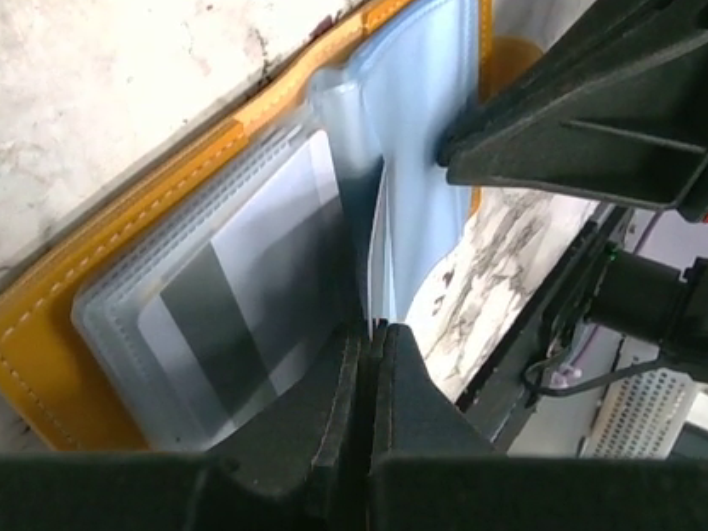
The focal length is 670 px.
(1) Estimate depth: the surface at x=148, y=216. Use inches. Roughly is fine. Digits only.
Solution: 5
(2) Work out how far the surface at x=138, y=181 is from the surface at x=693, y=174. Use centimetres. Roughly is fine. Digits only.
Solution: 17
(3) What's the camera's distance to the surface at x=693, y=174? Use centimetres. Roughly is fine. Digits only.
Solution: 20
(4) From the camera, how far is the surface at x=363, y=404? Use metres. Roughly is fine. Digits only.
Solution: 0.10
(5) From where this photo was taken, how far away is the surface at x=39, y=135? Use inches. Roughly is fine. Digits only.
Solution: 4
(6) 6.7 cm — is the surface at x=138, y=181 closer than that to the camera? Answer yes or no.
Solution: No
